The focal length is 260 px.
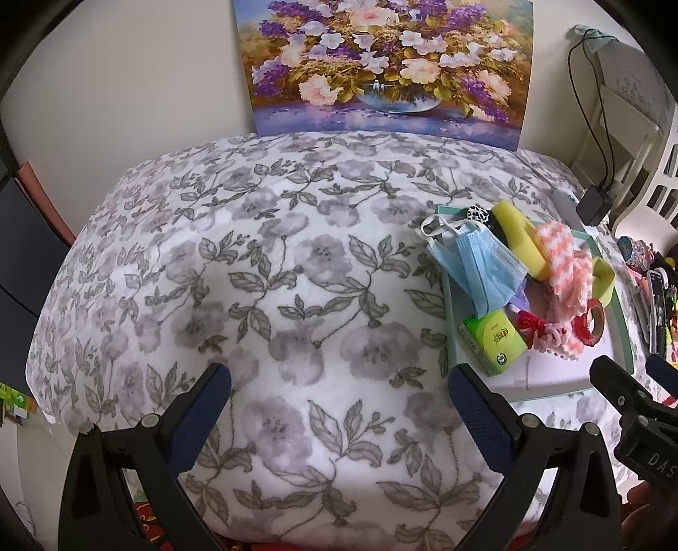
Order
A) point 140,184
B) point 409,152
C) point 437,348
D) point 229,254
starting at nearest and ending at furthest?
point 437,348
point 229,254
point 409,152
point 140,184

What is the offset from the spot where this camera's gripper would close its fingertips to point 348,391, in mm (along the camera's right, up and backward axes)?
(10, -57, -97)

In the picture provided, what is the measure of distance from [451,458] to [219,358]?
0.25m

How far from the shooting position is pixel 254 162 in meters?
0.44

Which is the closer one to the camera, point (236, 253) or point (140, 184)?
point (236, 253)

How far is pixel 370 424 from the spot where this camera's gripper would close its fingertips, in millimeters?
119

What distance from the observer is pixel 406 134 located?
0.46m

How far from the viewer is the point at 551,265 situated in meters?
0.20

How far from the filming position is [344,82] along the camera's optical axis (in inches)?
15.37

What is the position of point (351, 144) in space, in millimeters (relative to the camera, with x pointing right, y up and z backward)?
(26, 281, -441)

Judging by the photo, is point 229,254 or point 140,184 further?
point 140,184

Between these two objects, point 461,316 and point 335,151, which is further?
point 335,151

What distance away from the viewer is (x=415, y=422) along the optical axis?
206 mm

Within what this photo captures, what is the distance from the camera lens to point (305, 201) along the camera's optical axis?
0.36 metres

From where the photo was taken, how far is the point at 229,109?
479 mm

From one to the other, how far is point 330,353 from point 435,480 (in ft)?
0.53

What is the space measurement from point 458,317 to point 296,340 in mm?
169

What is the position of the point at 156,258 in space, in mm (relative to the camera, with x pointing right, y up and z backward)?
(-285, 51, -334)

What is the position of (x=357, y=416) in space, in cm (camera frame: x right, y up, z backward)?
(1.7, -11.2, -21.4)

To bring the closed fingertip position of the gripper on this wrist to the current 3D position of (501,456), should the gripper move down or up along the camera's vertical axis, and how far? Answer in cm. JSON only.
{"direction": "down", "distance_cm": 1.9}

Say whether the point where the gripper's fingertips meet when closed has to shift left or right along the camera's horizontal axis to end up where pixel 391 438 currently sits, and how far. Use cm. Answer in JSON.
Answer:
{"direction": "right", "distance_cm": 4.8}

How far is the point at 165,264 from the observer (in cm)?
32.5

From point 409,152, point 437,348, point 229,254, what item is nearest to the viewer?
point 437,348

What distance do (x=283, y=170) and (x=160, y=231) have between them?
24.2 cm

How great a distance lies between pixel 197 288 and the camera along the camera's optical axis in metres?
0.30

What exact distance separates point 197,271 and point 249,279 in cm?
8.4

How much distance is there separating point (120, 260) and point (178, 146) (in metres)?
0.41
